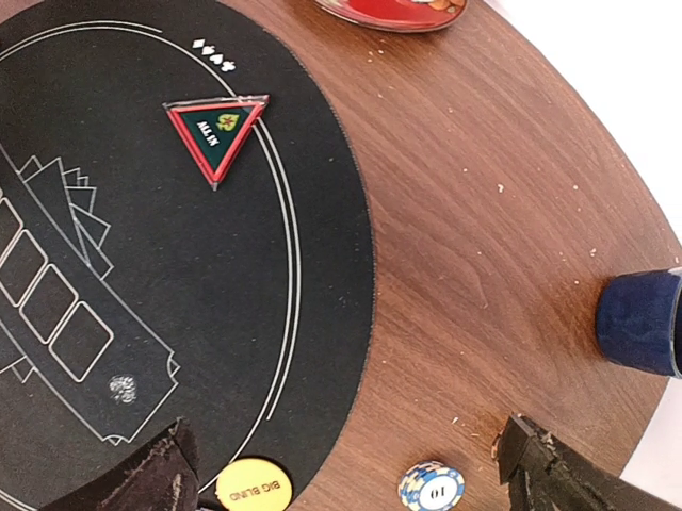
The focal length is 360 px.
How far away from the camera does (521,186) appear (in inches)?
10.05

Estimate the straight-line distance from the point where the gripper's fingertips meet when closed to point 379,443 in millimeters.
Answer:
146

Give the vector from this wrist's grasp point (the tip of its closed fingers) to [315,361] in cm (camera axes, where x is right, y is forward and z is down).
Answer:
(-2.0, 12.0, 1.1)

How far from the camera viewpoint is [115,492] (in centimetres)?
5.2

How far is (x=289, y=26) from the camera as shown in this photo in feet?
0.759

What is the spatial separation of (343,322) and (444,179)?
119 mm

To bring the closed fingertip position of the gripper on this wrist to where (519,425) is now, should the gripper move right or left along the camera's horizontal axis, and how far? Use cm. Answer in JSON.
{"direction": "right", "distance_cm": 4.6}

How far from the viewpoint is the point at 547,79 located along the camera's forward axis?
0.904 feet

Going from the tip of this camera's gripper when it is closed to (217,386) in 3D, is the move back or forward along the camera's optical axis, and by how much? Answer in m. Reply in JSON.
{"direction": "forward", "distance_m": 0.107}

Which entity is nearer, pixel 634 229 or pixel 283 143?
pixel 283 143

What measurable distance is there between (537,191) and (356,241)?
156mm

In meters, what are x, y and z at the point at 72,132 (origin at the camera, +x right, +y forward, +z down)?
(-0.190, 0.192, -0.084)

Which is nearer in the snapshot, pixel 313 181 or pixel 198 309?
pixel 198 309

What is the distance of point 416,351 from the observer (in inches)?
8.94

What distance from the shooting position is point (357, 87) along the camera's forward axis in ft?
0.775

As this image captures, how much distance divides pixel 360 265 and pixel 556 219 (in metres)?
0.170

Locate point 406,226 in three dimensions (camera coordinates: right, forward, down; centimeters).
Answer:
(3.9, 23.3, -1.7)

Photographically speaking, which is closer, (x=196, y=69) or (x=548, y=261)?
(x=196, y=69)

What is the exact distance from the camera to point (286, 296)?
212 mm

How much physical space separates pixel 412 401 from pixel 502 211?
0.150 meters

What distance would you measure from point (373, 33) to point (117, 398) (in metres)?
0.316

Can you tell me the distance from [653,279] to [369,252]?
229mm

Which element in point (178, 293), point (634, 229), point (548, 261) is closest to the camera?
point (178, 293)

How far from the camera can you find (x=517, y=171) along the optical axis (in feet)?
0.839

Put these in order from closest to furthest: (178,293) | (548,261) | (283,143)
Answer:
(178,293) → (283,143) → (548,261)

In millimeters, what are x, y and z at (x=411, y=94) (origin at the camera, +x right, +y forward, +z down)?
(48, 244, -116)

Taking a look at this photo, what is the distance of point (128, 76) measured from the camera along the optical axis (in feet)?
0.667
